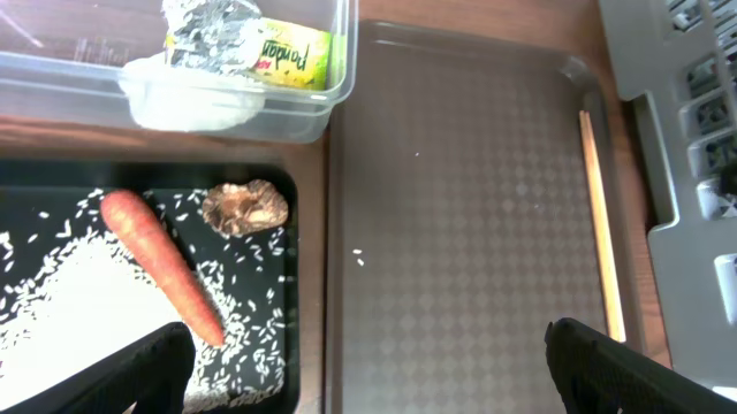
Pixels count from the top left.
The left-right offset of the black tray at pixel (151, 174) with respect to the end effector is 16.8 cm to the left.
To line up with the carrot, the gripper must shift left.
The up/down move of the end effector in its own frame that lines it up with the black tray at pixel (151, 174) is 3.0 cm down.
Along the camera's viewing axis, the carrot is 26.6 cm out.
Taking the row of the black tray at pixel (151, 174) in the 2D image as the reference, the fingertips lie below it.
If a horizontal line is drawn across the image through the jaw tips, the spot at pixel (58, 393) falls below it.
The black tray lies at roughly 28.5 cm from the camera.
